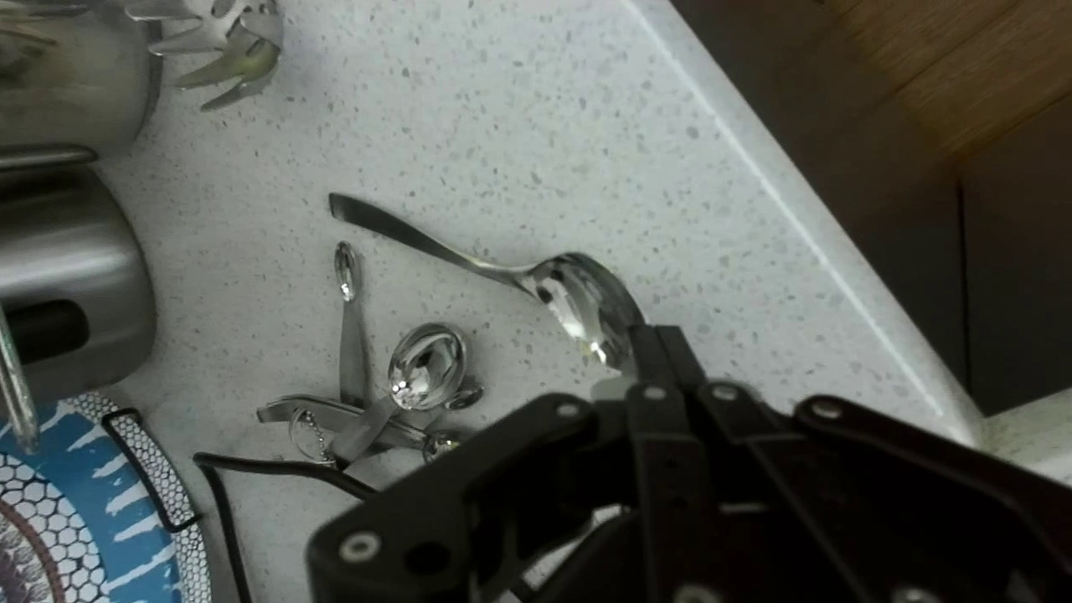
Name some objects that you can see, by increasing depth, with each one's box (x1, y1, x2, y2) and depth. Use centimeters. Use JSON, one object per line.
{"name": "metal pasta server", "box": [126, 0, 284, 111], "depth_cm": 22.5}
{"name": "stainless steel container", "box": [0, 0, 161, 170], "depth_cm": 27.0}
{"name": "metal measuring spoon", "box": [334, 241, 369, 408], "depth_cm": 28.3}
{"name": "stainless steel container", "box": [0, 168, 156, 403], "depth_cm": 34.5}
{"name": "blue patterned plate", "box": [0, 394, 211, 603], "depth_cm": 41.9}

